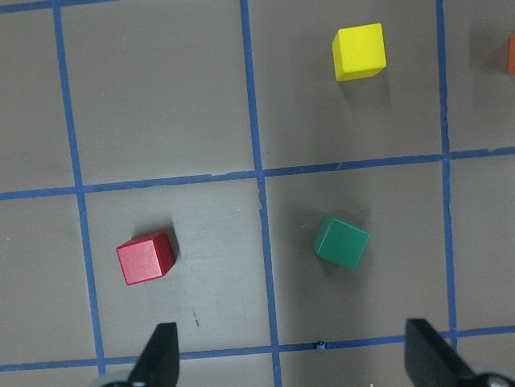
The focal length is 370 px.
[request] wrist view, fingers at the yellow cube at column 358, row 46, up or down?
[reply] up
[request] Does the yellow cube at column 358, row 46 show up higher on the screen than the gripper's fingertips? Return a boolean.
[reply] True
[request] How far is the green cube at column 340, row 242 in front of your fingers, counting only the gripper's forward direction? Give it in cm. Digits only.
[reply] 28.2
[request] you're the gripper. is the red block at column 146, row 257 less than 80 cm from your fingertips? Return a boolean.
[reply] True
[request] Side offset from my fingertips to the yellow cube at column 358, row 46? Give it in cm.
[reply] right: 10.1
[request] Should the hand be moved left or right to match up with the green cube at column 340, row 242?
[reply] right
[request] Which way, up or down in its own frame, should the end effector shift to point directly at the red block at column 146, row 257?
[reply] down
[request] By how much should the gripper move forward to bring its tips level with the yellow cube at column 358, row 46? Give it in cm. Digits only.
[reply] 28.8
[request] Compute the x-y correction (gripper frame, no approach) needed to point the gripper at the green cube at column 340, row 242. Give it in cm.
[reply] right: 8.4 / down: 2.9
